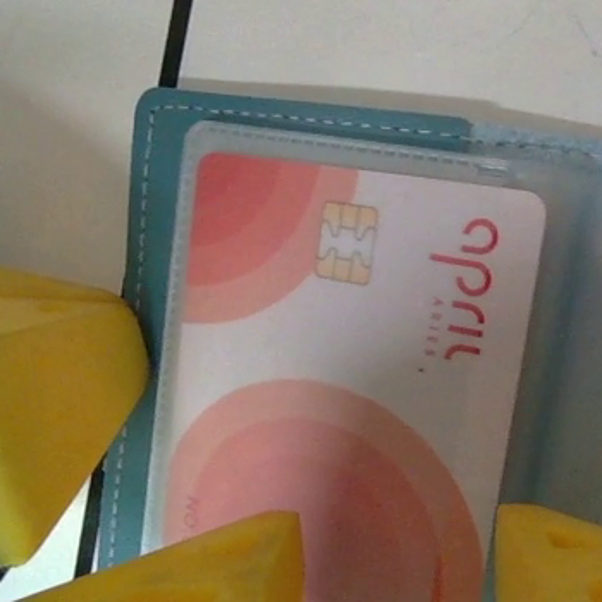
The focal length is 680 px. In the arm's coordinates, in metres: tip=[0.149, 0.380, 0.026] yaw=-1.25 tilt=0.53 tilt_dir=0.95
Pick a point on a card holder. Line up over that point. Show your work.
Card holder: pixel (157, 219)
Spot straight below the gripper: (411, 528)
Gap right in the picture ~ -0.046 m
Gap up in the picture ~ 0.048 m
Picture right, in the arm's axes = (cos(yaw), sin(yaw)) = (cos(-1.25), sin(-1.25)) = (0.315, -0.949)
Picture up, in the arm's axes = (-sin(yaw), cos(yaw)) = (0.949, 0.315)
Move = gap right * picture right + gap up * picture up = -0.046 * (0.315, -0.949) + 0.048 * (0.949, 0.315) = (0.031, 0.059) m
New position = tip + move = (0.149, 0.380) + (0.031, 0.059) = (0.180, 0.439) m
Length of the move = sqrt(0.031**2 + 0.059**2) = 0.067 m
Lined up already (within 0.02 m)? 0.067 >= 0.02, so no
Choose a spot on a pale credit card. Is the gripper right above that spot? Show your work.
Pale credit card: pixel (367, 375)
Spot straight below the gripper: (411, 528)
Gap right in the picture ~ -0.006 m
Gap up in the picture ~ 0.023 m
Picture right, in the arm's axes = (cos(yaw), sin(yaw)) = (cos(-1.25), sin(-1.25)) = (0.315, -0.949)
Picture up, in the arm's axes = (-sin(yaw), cos(yaw)) = (0.949, 0.315)
Move = gap right * picture right + gap up * picture up = -0.006 * (0.315, -0.949) + 0.023 * (0.949, 0.315) = (0.020, 0.013) m
New position = tip + move = (0.149, 0.380) + (0.020, 0.013) = (0.169, 0.393) m
Length of the move = sqrt(0.020**2 + 0.013**2) = 0.024 m
Lined up (within 0.02 m)? 0.024 >= 0.02, so no
